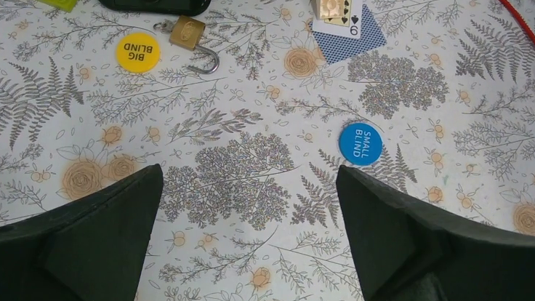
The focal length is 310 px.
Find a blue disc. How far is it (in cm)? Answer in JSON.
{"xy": [360, 137], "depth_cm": 36.2}
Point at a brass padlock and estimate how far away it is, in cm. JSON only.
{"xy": [184, 30], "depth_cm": 36.7}
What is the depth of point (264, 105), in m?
0.366
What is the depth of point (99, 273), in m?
0.090
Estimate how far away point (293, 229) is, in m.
0.337
